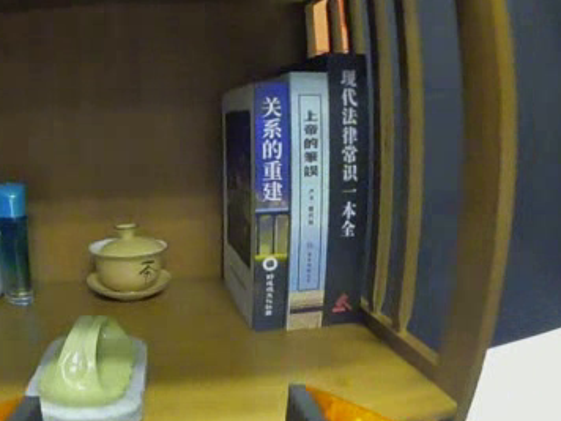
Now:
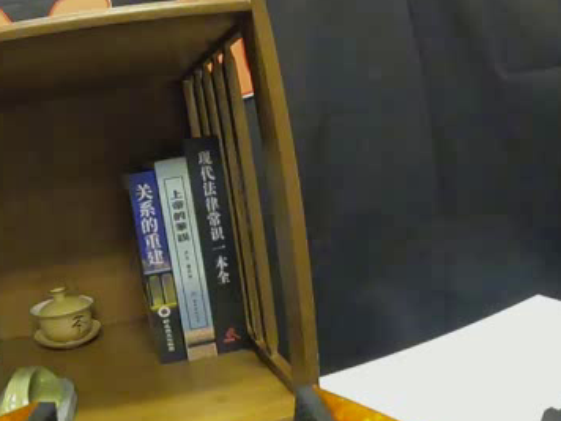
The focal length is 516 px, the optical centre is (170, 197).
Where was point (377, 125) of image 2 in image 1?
hidden
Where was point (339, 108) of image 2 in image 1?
[435, 83]
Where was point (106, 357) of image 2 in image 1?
[173, 317]
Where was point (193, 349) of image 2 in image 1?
[294, 316]
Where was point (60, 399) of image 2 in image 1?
[131, 365]
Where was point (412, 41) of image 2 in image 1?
[511, 28]
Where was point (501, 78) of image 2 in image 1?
out of view
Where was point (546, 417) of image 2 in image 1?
out of view
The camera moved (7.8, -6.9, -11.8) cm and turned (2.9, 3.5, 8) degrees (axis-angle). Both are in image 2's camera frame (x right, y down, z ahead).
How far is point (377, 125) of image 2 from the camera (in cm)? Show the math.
Match in image 1: hidden, so can't triangulate
Depth ≈ 123.3 cm
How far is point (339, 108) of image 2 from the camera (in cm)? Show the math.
Match in image 1: (435, 83)
Lens distortion: too large to triangulate
Depth ≈ 121.6 cm
